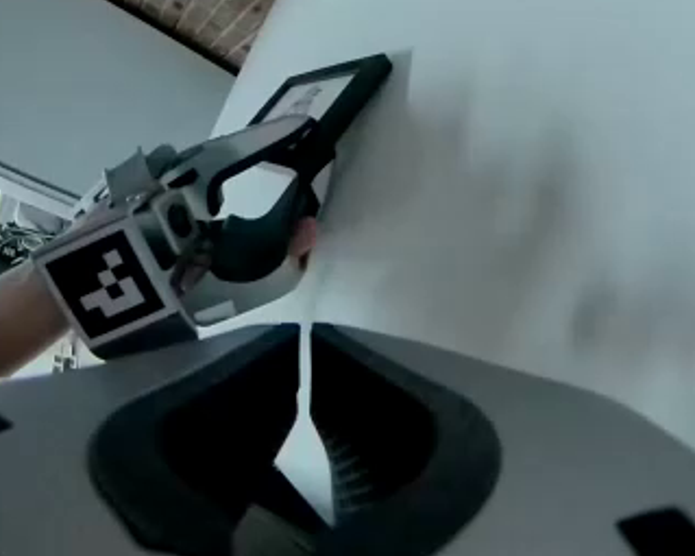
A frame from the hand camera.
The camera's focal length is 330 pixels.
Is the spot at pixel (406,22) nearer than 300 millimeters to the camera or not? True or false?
true
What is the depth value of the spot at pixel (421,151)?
around 183 millimeters
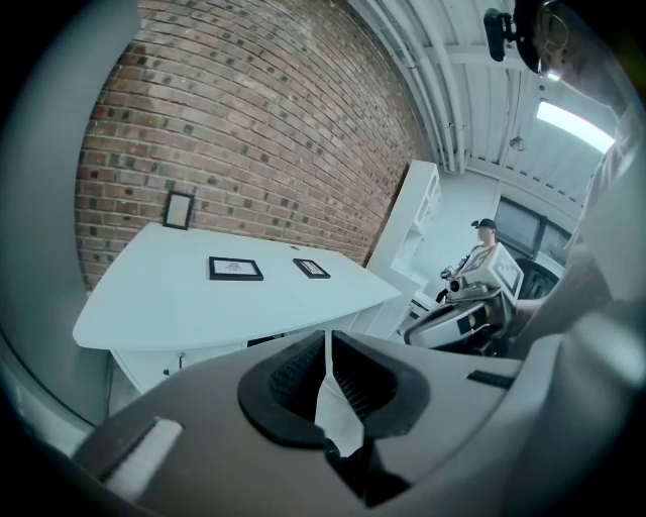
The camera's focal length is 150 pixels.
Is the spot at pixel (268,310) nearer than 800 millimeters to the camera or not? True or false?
true
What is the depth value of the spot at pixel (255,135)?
around 554 millimeters
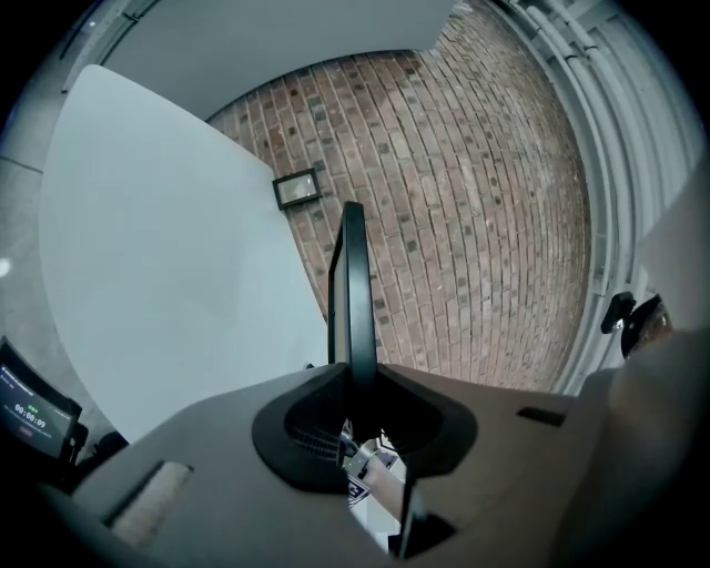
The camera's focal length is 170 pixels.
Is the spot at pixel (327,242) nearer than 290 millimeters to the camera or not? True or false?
false
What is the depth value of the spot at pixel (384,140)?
around 487 millimeters
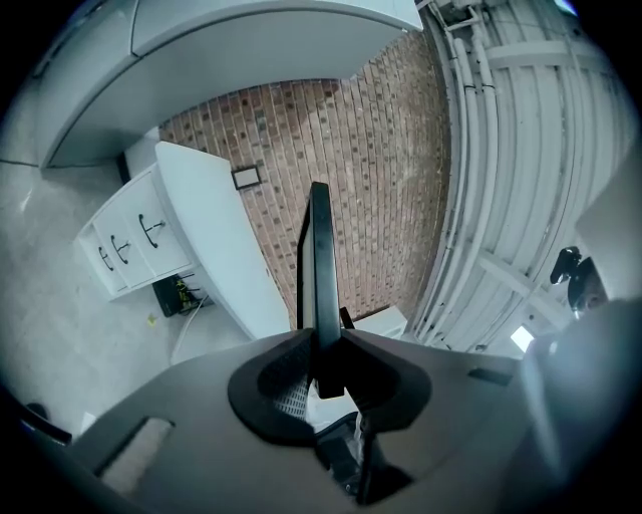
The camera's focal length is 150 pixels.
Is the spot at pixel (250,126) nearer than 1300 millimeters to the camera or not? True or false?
true
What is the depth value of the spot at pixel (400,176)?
around 1018 millimeters
